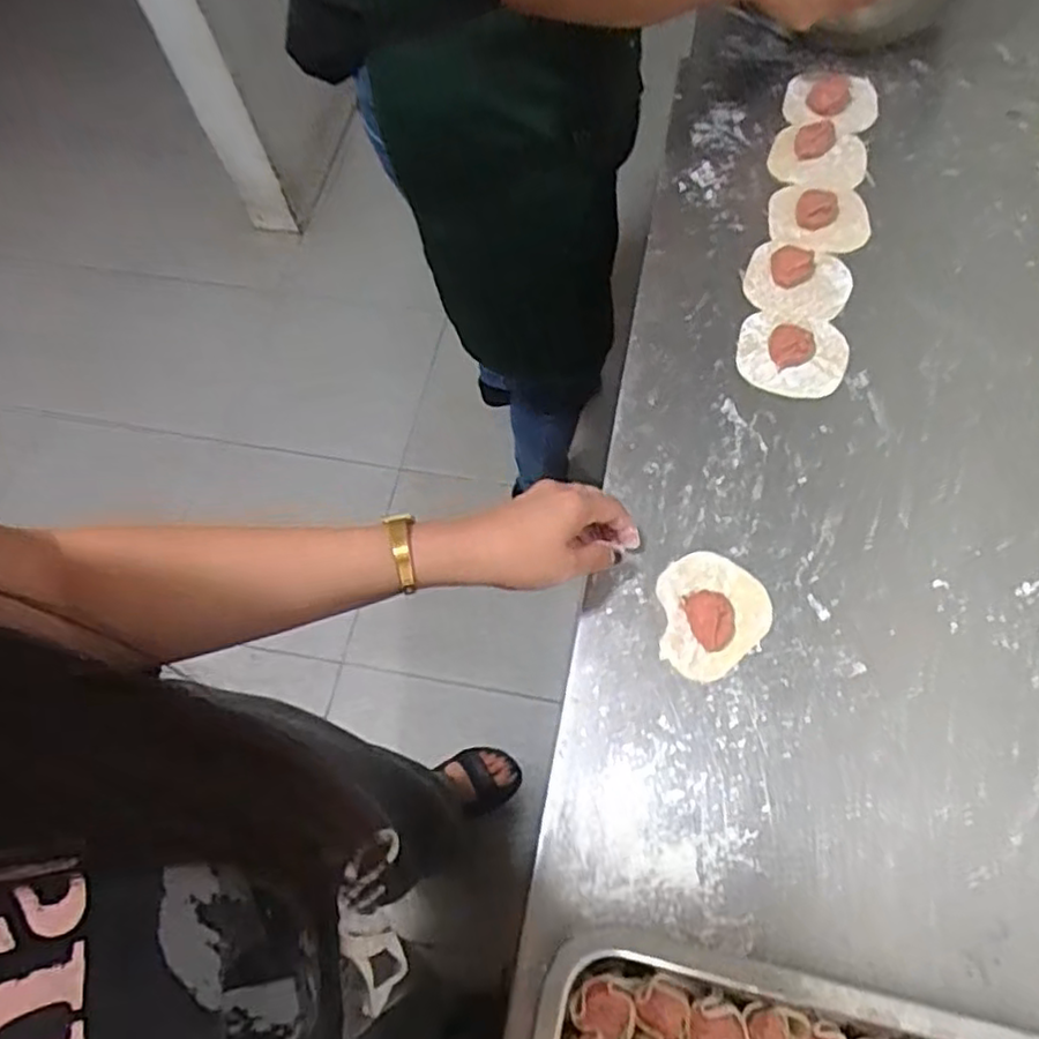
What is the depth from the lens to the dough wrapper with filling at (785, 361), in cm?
61.5
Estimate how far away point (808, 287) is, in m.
0.635
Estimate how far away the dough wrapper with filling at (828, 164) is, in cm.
70.7
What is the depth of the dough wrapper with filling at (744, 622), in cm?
52.5
